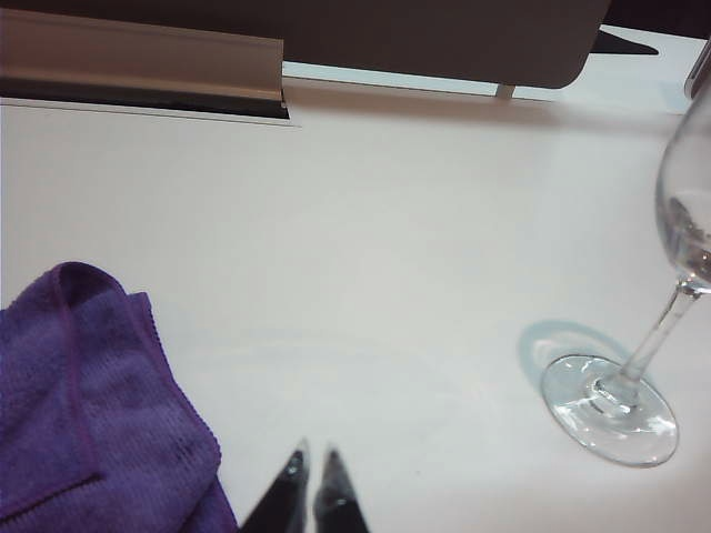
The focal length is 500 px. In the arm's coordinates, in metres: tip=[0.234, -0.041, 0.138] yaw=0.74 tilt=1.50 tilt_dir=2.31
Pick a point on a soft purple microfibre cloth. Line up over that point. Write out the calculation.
Soft purple microfibre cloth: at (90, 412)
Going straight down, the gripper lands: below the picture
Gap right in the picture ≈ -0.100 m
Gap up in the picture ≈ 0.090 m
Picture right, in the arm's axes = (cos(yaw), sin(yaw)) = (cos(0.74), sin(0.74)) = (0.738, 0.674)
Picture up, in the arm's axes = (-sin(yaw), cos(yaw)) = (-0.674, 0.738)
Move = gap right * picture right + gap up * picture up = -0.100 * (0.738, 0.674) + 0.090 * (-0.674, 0.738) = (-0.134, -0.001) m
Goal = tip + move = (0.234, -0.041) + (-0.134, -0.001) = (0.100, -0.042) m
Distance to move = sqrt((-0.134)^2 + (-0.001)^2) = 0.134 m
Lined up before the move (within 0.02 m)? 0.134 >= 0.02, so no
